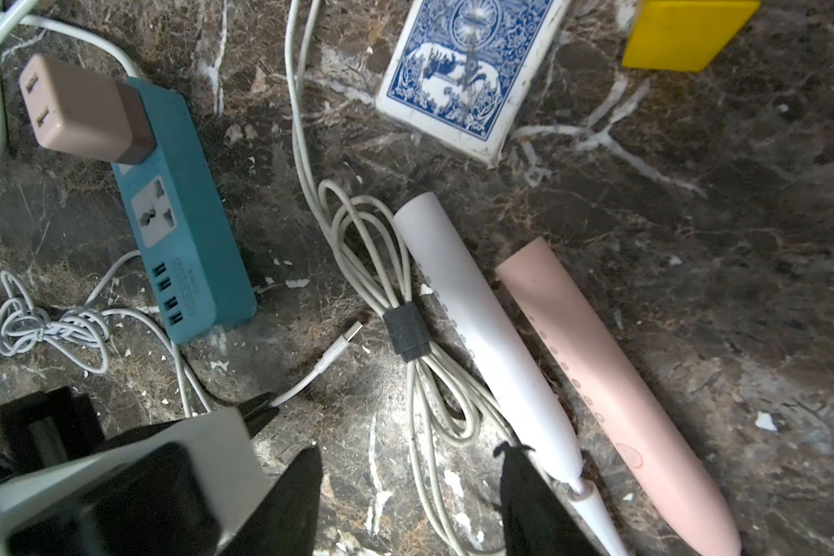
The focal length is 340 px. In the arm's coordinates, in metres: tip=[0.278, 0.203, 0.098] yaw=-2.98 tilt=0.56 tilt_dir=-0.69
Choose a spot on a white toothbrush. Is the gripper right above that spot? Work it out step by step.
White toothbrush: at (483, 328)
Going straight down, the gripper lands at: (473, 367)
Gap right in the picture ≈ 0.008 m
Gap up in the picture ≈ 0.024 m
Picture right, in the arm's axes = (cos(yaw), sin(yaw)) = (cos(-2.98), sin(-2.98)) = (-0.987, -0.161)
Picture up, in the arm's axes = (-sin(yaw), cos(yaw)) = (0.161, -0.987)
Move = gap right × picture right + gap up × picture up = 0.008 × (-0.987, -0.161) + 0.024 × (0.161, -0.987) = (-0.004, -0.025) m
Goal = tip + move = (0.278, 0.203) + (-0.004, -0.025) = (0.274, 0.178) m
Distance to move = √((-0.004)² + (-0.025)²) = 0.025 m
Lined up (within 0.02 m)? 0.025 ≥ 0.02, so no
